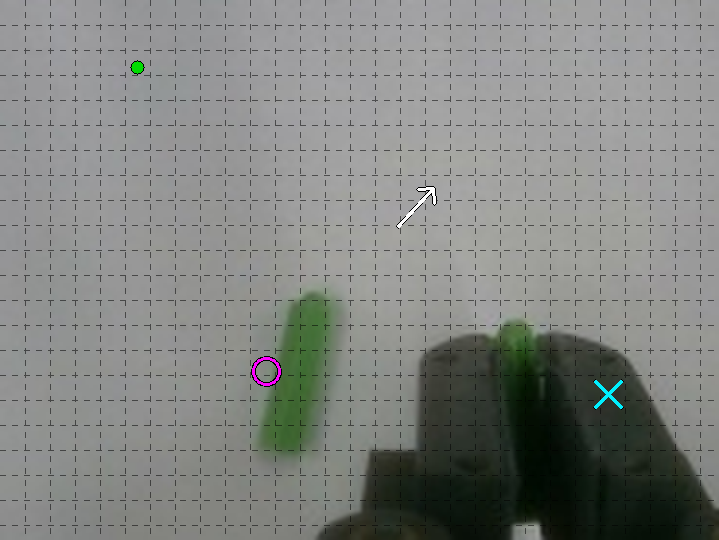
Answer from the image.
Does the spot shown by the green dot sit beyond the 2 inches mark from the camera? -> yes
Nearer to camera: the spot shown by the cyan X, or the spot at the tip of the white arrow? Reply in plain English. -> the spot shown by the cyan X
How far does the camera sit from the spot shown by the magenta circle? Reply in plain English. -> Close to 5.4 inches.
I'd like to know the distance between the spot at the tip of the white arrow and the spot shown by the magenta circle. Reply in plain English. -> That's roughly 1.6 inches.
